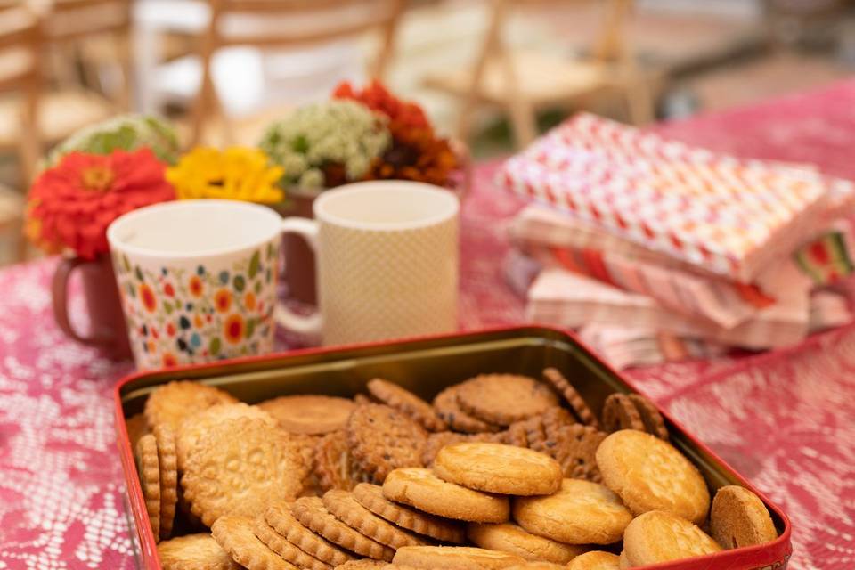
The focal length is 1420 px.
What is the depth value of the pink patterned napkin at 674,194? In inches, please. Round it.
The depth is 36 inches.
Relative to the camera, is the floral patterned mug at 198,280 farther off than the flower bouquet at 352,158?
No.
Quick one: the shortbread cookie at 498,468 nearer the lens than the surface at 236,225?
Yes.
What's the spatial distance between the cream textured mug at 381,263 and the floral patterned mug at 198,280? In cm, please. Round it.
My estimate is 11 centimetres.
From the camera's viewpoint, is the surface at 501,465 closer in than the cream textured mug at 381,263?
Yes.
